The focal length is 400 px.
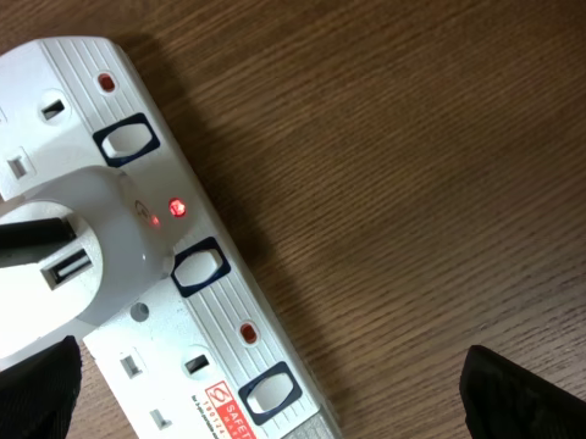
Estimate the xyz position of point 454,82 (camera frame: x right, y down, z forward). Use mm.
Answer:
(65, -55, 162)

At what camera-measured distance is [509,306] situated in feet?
0.542

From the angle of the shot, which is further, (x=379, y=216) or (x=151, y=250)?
(x=379, y=216)

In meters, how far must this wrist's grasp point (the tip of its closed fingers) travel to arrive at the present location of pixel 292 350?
0.064

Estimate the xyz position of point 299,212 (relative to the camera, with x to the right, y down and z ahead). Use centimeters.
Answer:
(0.3, -0.3, 16.6)

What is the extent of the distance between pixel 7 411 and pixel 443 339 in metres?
0.151

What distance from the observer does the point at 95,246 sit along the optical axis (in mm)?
111

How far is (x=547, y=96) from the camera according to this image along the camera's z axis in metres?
0.162

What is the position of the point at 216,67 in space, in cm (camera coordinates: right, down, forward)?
(-3.2, -6.4, 16.5)

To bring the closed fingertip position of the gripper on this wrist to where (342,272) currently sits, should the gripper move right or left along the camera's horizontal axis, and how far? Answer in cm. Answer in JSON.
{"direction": "right", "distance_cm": 2.6}

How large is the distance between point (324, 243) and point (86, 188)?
93 mm

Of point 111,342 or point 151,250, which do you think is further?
point 111,342

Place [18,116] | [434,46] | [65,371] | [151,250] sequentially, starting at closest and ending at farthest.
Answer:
[65,371] < [151,250] < [18,116] < [434,46]

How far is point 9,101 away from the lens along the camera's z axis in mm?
141

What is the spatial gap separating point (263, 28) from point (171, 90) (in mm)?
46

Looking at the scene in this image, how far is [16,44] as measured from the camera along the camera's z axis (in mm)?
166

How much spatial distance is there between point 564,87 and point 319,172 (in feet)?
0.336

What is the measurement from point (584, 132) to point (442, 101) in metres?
0.056

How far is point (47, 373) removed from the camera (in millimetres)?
78

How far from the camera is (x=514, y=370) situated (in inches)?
3.17

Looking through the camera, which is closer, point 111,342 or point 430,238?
point 111,342

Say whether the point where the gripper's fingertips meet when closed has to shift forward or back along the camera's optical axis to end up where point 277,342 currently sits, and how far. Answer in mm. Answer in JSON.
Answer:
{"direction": "forward", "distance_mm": 56}

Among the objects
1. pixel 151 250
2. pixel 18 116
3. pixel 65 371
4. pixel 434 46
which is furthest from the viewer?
pixel 434 46

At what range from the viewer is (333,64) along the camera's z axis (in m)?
0.164

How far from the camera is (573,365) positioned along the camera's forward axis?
16.5 centimetres

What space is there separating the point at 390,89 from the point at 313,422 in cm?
13.5

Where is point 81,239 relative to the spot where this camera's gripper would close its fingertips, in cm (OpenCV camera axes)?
(-5.6, -2.9, 1.7)
